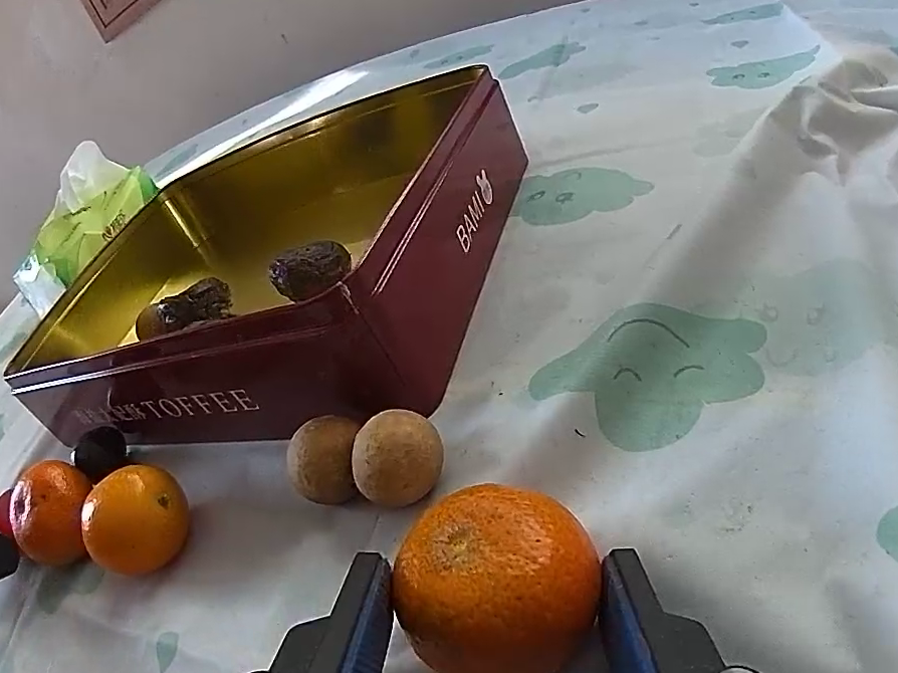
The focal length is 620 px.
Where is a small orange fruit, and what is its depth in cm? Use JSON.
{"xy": [44, 506], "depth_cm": 18.5}
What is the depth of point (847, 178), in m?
0.19
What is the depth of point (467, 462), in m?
0.16
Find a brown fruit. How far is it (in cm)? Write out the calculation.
Position in the image: (396, 460)
Edges: (397, 410), (397, 507)
Apparent span = 507 − 410 = 97 px
Actual span ≈ 2.5 cm
Distance = focal length × actual span / apparent span = 620 × 2.5 / 97 = 16.0 cm
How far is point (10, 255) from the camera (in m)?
1.33
